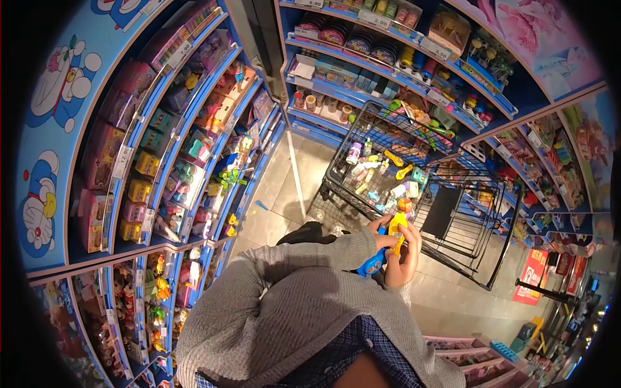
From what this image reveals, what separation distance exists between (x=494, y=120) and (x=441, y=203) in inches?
19.87

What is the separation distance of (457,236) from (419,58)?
0.73m

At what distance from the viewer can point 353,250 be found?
334 mm

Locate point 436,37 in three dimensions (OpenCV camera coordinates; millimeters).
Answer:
(320, -444, 354)

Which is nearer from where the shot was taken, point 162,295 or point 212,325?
point 212,325

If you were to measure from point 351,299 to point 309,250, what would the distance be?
137 mm

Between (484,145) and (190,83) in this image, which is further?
(484,145)

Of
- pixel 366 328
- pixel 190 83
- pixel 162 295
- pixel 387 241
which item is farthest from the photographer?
pixel 162 295

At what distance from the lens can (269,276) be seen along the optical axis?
1.163 feet

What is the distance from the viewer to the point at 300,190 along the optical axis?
1446 millimetres

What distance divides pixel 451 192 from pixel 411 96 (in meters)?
0.51

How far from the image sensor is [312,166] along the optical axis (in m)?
1.45

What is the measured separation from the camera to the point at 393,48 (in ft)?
1.71

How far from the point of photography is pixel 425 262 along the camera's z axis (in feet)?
4.86

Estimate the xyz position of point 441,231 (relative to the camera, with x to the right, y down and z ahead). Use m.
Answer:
(0.563, 0.170, 0.807)

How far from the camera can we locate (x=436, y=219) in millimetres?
872

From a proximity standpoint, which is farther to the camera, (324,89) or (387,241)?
(324,89)

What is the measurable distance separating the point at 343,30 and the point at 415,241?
2.285 feet

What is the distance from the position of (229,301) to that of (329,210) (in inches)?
49.30

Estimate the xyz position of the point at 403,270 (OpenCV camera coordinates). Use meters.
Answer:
(0.151, 0.139, 0.332)

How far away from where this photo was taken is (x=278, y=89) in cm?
147.4

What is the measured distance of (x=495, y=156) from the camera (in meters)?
0.82

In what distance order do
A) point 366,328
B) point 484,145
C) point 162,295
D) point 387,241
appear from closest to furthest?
point 366,328 < point 387,241 < point 162,295 < point 484,145
